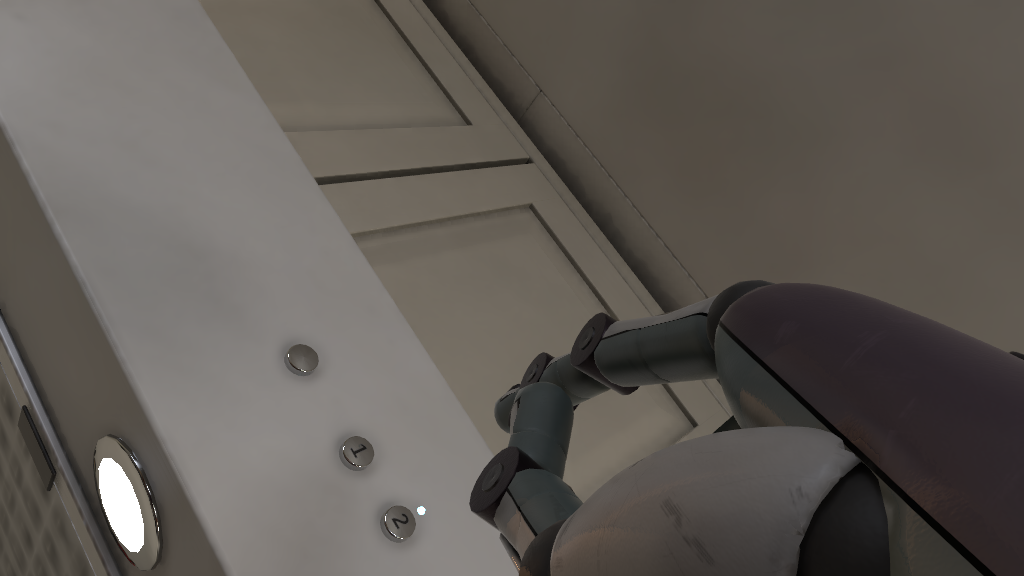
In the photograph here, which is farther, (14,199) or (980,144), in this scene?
(980,144)

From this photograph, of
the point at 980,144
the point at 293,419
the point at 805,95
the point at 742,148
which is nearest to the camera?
the point at 293,419

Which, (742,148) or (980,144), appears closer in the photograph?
(980,144)

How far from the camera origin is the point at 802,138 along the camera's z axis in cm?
69.3

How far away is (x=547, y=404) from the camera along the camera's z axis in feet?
0.567

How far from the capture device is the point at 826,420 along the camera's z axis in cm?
8.6

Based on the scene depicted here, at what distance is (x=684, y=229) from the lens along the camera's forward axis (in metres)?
0.789

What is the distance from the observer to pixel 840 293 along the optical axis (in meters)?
0.108

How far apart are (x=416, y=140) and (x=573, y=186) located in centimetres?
21.9

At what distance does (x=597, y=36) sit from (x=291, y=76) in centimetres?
34.0

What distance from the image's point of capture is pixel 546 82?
868mm

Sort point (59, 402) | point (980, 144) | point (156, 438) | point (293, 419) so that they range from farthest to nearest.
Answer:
point (980, 144)
point (59, 402)
point (293, 419)
point (156, 438)

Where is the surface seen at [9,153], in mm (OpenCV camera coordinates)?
(-221, -59, 318)

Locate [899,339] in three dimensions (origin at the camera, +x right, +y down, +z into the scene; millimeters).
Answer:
(47, 6, 88)

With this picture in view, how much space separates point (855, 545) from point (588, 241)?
0.736 metres

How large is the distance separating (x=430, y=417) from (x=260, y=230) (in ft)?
0.416

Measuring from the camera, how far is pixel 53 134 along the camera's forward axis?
0.330 meters

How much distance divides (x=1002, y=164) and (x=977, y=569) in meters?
0.660

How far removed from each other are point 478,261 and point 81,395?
397 millimetres

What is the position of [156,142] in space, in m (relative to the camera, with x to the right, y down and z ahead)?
(-0.177, -0.073, 0.360)

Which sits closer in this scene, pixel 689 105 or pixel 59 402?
pixel 59 402

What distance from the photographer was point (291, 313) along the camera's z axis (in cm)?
34.2

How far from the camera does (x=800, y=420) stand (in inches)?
3.56
